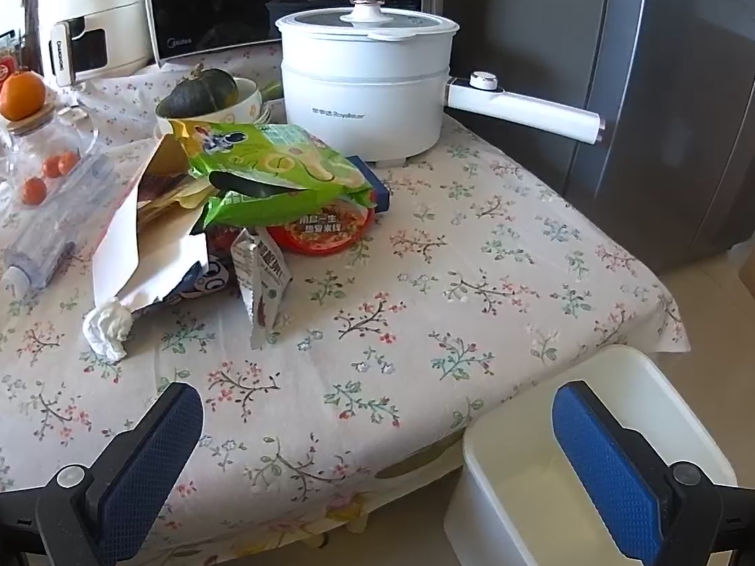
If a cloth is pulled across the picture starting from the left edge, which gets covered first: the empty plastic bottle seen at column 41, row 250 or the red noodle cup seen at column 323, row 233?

the empty plastic bottle

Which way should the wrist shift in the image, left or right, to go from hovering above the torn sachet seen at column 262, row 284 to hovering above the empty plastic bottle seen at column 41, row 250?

left

